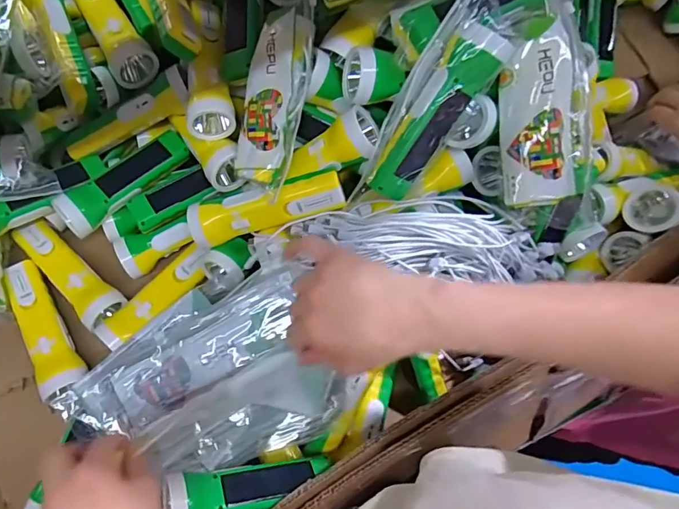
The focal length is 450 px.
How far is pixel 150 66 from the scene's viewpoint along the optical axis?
1.558 feet

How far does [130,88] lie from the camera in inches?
18.82

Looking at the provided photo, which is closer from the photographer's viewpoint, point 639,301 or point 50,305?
point 639,301

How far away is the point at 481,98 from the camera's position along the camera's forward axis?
45.2cm

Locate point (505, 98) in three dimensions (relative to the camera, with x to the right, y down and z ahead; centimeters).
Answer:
(14.9, -14.5, 45.1)

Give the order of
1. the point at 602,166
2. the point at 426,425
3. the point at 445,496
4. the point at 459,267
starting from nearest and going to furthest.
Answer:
the point at 445,496
the point at 426,425
the point at 459,267
the point at 602,166

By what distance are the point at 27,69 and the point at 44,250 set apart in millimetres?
199

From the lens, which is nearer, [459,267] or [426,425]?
[426,425]

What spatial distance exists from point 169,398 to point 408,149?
345 mm

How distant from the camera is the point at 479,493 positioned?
0.862ft

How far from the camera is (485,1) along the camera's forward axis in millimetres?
394

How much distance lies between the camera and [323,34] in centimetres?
47.3

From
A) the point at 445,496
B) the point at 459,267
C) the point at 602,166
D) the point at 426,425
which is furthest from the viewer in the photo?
the point at 602,166

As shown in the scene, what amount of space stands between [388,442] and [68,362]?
346 millimetres

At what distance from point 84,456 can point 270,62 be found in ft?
1.260

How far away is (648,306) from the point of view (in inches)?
11.60

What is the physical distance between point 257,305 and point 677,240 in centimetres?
43.0

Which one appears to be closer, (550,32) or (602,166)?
(550,32)

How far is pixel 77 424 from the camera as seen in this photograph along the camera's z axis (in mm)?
436

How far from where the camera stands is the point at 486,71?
1.392 feet

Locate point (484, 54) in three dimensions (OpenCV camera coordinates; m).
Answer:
(0.118, -0.169, 0.408)

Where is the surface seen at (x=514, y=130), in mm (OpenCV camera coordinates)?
(158, -116, 454)

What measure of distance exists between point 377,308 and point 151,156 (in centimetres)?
34.6
